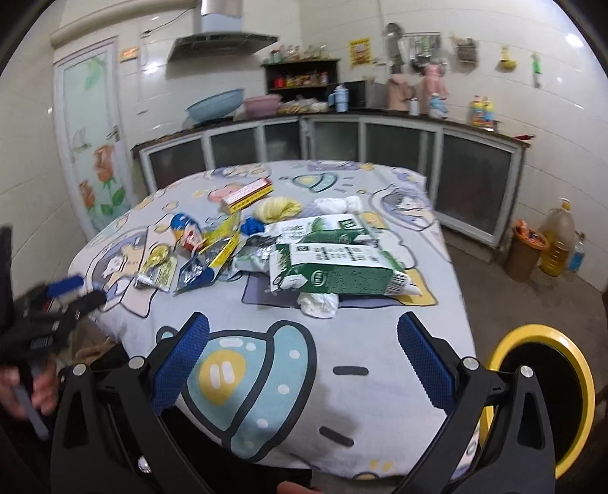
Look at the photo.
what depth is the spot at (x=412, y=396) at Roughly 15.4 centimeters from the viewpoint.
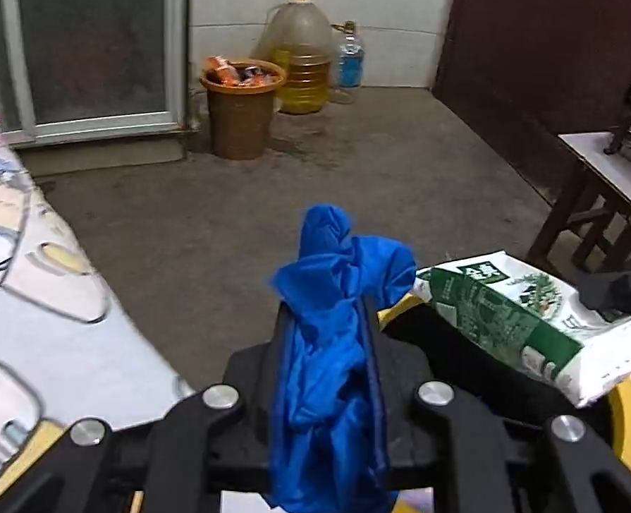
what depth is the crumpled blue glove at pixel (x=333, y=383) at Roughly 8.8 centimeters from the viewpoint.
